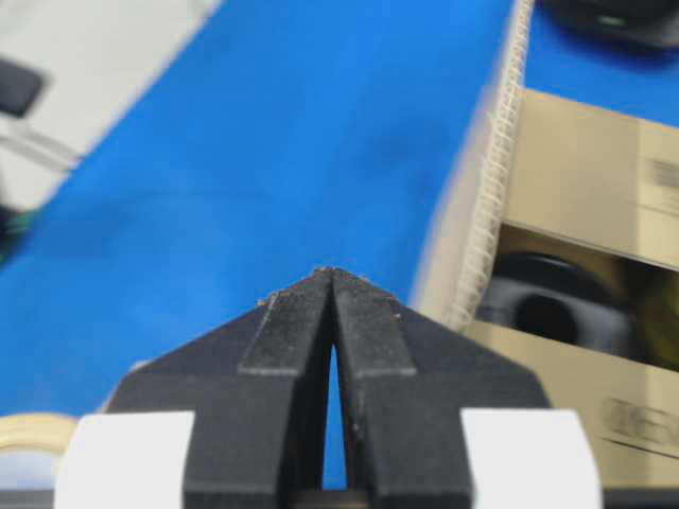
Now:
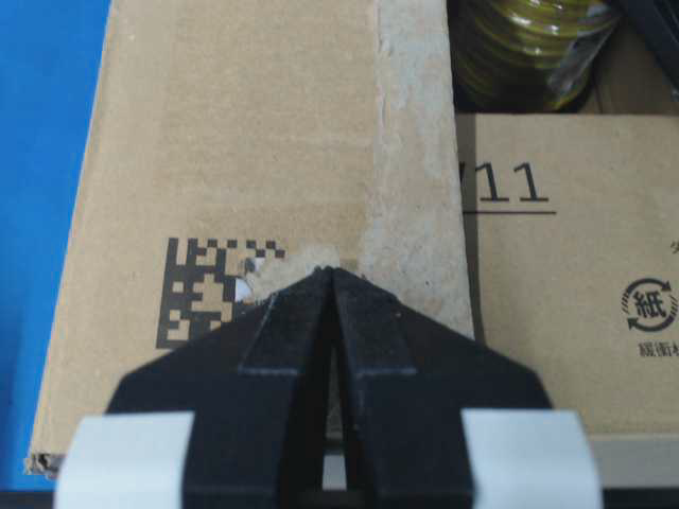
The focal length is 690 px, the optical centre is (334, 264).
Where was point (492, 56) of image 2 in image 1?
out of view
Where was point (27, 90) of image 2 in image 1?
[290, 253]
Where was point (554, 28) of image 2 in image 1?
out of view
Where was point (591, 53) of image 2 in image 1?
out of view
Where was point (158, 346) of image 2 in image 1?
out of view
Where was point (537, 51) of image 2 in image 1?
out of view
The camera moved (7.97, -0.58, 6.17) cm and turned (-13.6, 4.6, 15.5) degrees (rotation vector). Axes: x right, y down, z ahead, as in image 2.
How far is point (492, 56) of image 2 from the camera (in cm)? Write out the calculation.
Match in image 1: out of view, so can't triangulate
Depth by eye ≈ 32.4 cm
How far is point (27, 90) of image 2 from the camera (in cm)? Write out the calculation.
Match in image 1: (290, 253)
Lens distortion: small
Without the rotation = (290, 253) rotated by (13.6, -4.6, -15.5) degrees = (208, 107)
Disparity in x = 208 − 27 = 181 px
Pixels from centre = 208 − 334 = -126 px
Depth = (focal length × move right − pixels from centre × move ahead) ÷ disparity = (690 × 7.97 − (-126) × 6.17) ÷ 181 = (5499.3 − (-777.42)) ÷ 181 = 6276.72 ÷ 181 = 34.7 cm
